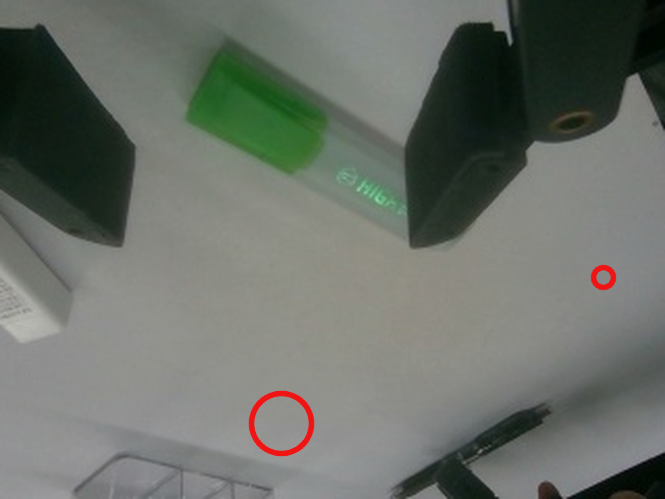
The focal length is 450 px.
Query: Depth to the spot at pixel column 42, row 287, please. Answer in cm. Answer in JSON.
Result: {"value_cm": 15.9}
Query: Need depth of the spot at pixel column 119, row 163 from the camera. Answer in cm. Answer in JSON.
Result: {"value_cm": 9.3}
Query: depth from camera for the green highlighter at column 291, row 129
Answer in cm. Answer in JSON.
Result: {"value_cm": 14.3}
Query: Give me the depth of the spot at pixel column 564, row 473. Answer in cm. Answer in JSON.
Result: {"value_cm": 43.8}
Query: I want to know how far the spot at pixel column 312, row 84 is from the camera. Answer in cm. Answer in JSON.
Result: {"value_cm": 15.1}
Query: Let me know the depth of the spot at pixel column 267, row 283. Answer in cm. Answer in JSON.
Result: {"value_cm": 20.2}
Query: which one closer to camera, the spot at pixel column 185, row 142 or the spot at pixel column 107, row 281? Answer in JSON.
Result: {"value": "spot at pixel column 185, row 142"}
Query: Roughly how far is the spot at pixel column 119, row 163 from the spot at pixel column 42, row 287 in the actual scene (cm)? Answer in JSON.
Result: {"value_cm": 9.6}
